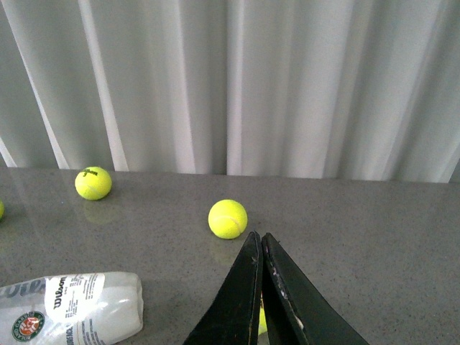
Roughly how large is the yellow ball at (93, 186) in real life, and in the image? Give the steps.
True size ≈ 6.8 cm
Opposite edges: (93, 167), (93, 200)
Size in the image = 200 − 167 = 33 px
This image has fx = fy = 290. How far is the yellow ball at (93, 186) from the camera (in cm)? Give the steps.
Distance = focal length × true size / size in the image = 290 × 6.8 / 33 = 59.8 cm
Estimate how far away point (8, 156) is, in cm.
71.1
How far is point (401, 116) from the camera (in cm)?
60.5
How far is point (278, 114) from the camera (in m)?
0.65
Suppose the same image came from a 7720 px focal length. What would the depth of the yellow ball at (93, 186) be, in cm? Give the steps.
Distance = focal length × true size / size in the image = 7720 × 6.8 / 33 = 1590.8 cm
